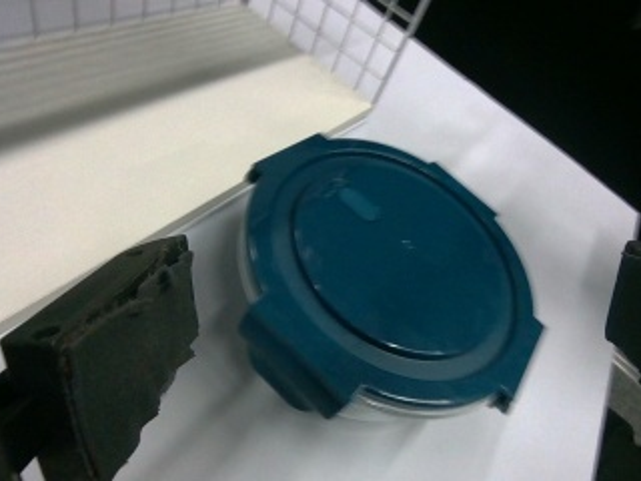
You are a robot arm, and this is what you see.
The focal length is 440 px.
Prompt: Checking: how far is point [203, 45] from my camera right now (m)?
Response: 0.334 meters

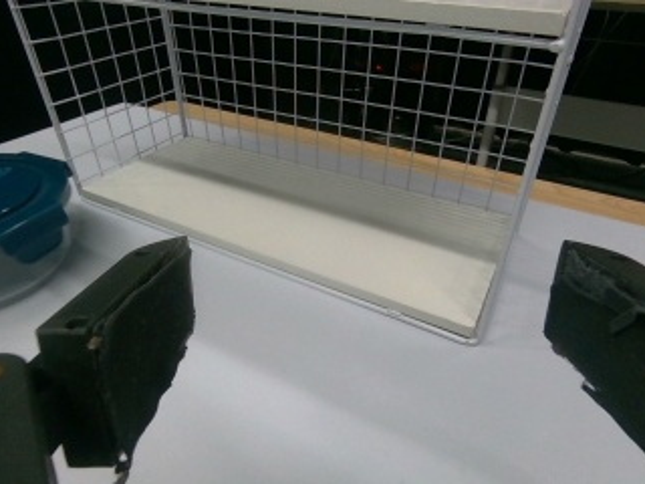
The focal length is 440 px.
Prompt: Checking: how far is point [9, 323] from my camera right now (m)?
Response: 0.304 meters

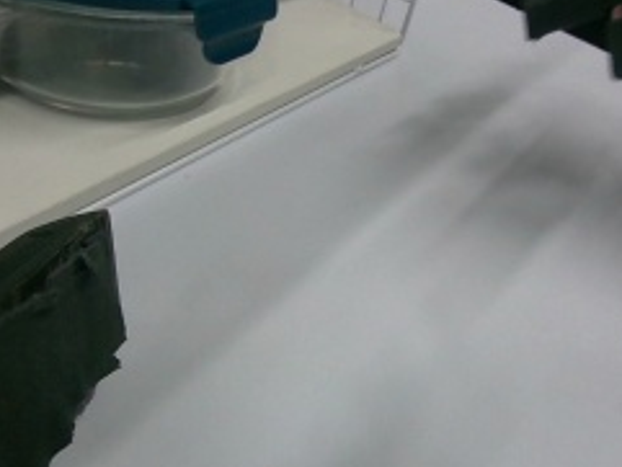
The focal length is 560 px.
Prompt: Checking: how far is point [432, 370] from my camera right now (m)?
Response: 0.217 meters

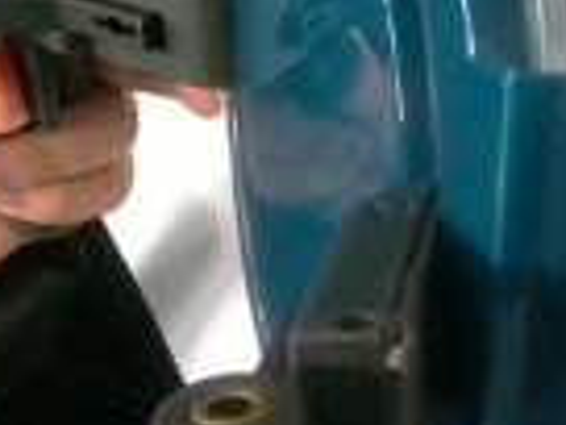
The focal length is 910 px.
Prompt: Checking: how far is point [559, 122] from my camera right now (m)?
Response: 0.082 meters

